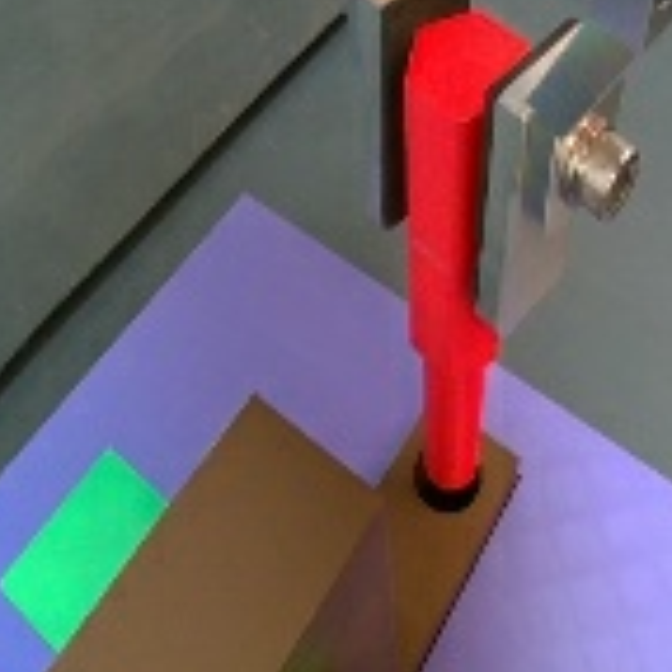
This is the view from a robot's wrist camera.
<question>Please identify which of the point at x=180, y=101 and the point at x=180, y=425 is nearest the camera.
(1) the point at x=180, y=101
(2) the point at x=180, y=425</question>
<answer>2</answer>
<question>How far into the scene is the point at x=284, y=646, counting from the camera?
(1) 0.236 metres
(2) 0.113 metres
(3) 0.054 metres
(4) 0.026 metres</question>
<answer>2</answer>
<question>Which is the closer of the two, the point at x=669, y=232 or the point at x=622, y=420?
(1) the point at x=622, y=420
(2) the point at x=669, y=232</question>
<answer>1</answer>
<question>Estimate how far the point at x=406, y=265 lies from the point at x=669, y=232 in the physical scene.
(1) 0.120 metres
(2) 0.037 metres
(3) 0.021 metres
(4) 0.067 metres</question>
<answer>1</answer>
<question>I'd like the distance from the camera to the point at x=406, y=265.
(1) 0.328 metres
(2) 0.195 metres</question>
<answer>1</answer>
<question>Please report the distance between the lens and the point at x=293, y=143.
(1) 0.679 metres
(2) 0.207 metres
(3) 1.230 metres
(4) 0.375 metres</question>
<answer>4</answer>
